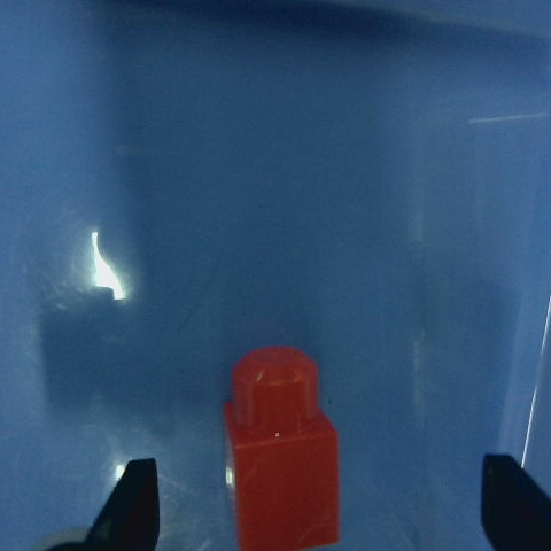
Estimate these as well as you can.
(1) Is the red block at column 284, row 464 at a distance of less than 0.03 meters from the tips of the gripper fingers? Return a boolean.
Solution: True
